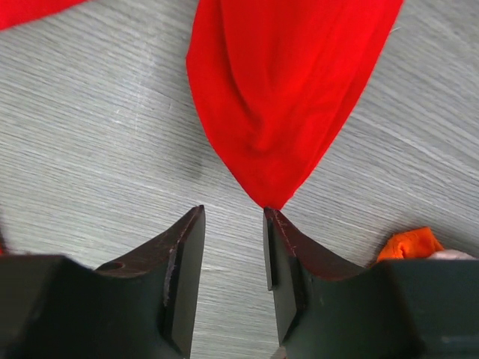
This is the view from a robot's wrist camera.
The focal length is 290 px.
Query: L/R offset to the cloth at (x=280, y=69) from the tips? (in m) Reply in plain English.
Result: Around 0.021 metres right.
Query: What is the remaining forward travel for the fingers to reach the cloth at (x=280, y=69)? (in m) Reply in plain English.
Result: 0.044 metres more.
